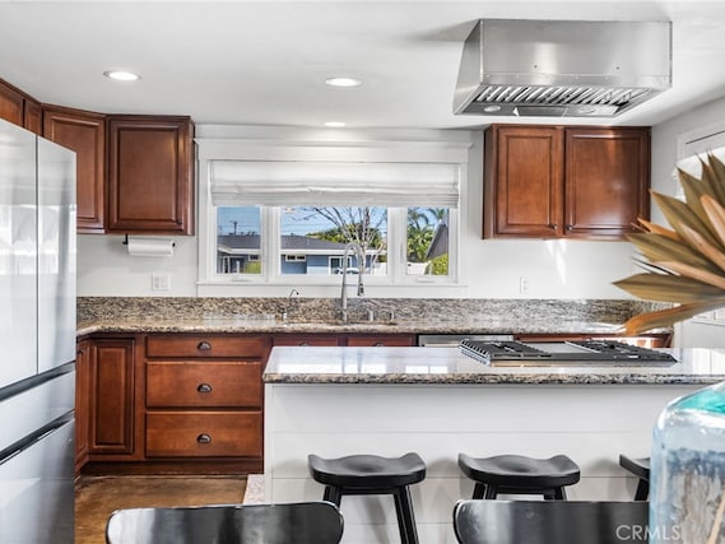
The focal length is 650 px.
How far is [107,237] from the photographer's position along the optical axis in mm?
4304

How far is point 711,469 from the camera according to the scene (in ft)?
2.37

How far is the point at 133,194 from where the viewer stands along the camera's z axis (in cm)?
401

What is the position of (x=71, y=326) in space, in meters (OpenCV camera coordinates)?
(-1.18, 0.22, 2.62)

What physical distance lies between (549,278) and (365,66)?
2.26 m

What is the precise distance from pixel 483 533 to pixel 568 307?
3486 millimetres

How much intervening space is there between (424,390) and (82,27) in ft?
6.19

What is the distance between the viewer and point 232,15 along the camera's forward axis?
2395mm

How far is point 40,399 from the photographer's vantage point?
7.67 feet

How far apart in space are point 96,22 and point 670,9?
2.10 m

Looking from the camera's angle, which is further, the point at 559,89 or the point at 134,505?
the point at 134,505

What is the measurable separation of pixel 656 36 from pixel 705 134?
149cm

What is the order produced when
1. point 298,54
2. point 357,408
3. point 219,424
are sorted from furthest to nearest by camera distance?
point 219,424 > point 298,54 > point 357,408

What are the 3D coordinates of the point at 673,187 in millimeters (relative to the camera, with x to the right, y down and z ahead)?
(1870, -506, 3988)

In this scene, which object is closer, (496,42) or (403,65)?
(496,42)

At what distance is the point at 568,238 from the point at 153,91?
271 centimetres

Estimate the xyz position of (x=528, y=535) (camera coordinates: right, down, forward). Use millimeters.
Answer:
(326, 519, 1297)

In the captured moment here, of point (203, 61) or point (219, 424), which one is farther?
point (219, 424)

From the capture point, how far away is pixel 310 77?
10.3 ft

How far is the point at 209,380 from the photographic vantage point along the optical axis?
3788 millimetres

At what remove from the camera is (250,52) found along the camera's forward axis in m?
2.80

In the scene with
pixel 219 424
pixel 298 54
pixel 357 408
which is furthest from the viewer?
pixel 219 424

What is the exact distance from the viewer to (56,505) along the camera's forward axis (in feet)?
8.23
